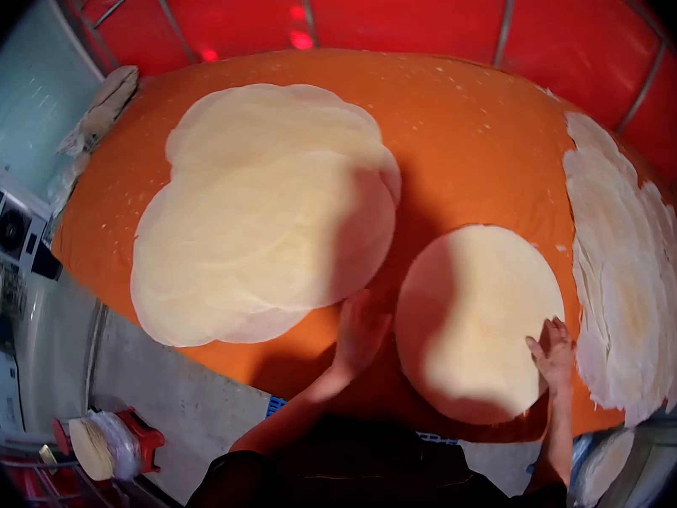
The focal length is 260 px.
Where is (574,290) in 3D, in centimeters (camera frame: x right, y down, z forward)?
(56.8, 8.7, 42.7)

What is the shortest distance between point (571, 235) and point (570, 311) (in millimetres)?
207

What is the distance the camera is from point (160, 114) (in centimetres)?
79.9

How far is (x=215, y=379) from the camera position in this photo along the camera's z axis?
1205 mm

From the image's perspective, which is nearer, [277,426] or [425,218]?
[277,426]

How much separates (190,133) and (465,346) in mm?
931

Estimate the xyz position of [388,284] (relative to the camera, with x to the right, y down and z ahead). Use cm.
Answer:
(9.5, 5.7, 48.3)

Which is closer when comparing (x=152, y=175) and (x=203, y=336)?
(x=203, y=336)

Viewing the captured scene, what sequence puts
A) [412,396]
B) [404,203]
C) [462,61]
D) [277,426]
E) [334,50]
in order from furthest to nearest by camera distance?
1. [334,50]
2. [462,61]
3. [404,203]
4. [412,396]
5. [277,426]

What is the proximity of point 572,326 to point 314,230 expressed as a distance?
0.64 metres

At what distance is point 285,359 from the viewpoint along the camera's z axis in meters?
0.44

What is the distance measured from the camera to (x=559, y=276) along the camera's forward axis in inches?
17.26

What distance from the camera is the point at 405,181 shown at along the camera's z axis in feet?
1.82

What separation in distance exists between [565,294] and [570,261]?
3.77 inches

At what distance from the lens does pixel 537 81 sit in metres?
0.70

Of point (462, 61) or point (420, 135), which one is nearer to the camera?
point (420, 135)

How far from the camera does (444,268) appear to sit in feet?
1.50

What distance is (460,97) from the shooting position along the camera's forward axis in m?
0.66

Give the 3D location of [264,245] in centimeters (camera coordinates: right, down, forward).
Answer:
(-15.1, -1.8, 52.1)

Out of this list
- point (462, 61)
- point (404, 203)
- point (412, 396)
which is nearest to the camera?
point (412, 396)

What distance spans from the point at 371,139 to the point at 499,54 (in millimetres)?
849

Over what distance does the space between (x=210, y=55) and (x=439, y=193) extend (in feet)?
4.61

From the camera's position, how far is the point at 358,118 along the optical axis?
629 millimetres
